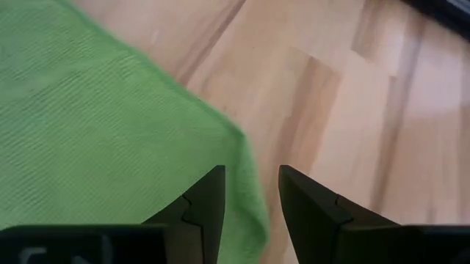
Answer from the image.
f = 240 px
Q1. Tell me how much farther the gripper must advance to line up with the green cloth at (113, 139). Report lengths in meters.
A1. For the fingertips to be even with the green cloth at (113, 139), the arm must advance 0.022 metres.

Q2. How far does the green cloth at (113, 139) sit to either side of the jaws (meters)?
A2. The TCP must translate sideways to align with the green cloth at (113, 139), by 0.076 metres left.

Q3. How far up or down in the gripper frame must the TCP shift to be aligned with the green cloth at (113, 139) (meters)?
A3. Aligning the fingers with the green cloth at (113, 139), as seen in the wrist camera, takes a vertical move of 0.008 metres up.

